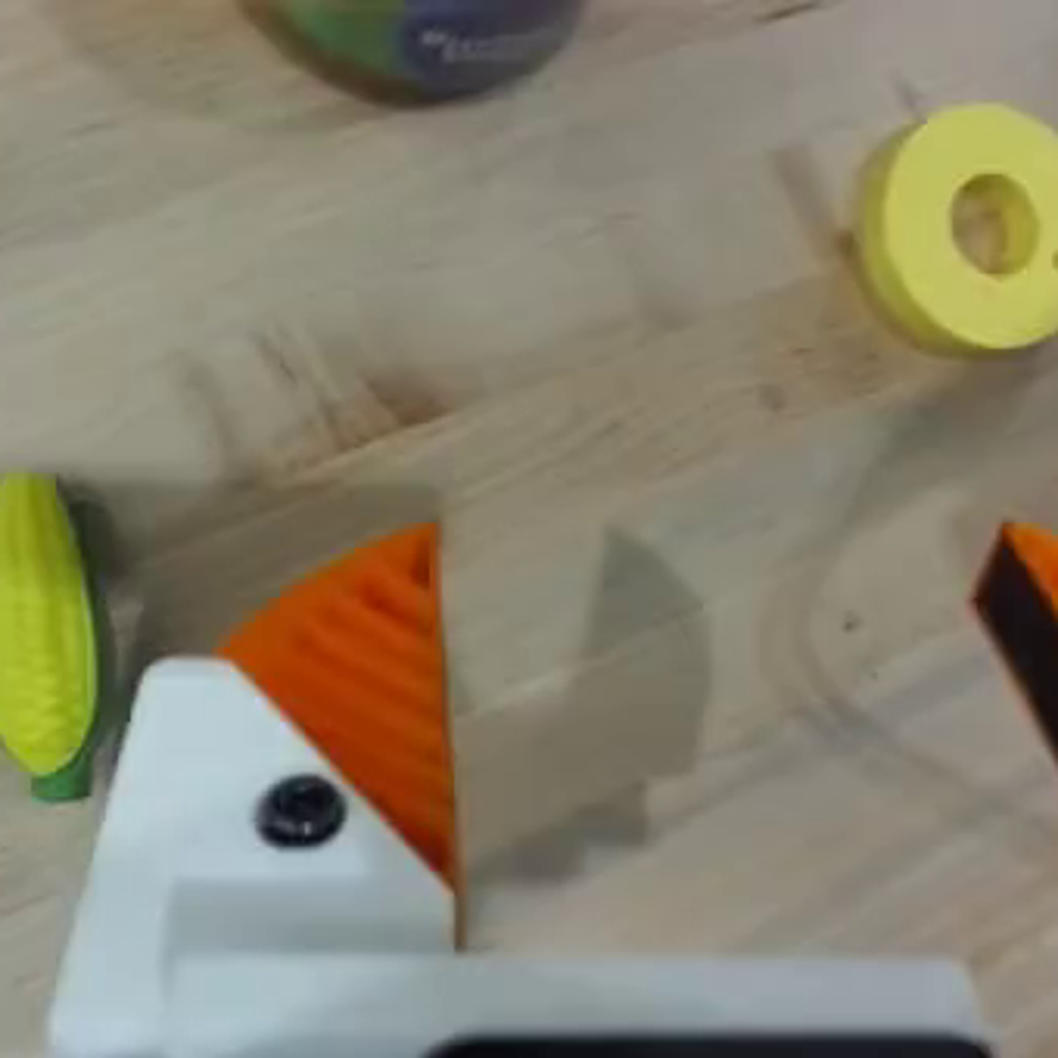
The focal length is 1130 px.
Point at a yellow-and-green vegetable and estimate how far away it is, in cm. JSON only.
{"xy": [35, 623], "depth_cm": 31.4}
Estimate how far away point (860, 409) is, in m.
0.426
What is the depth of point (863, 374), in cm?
42.8
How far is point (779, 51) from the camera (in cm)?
44.3
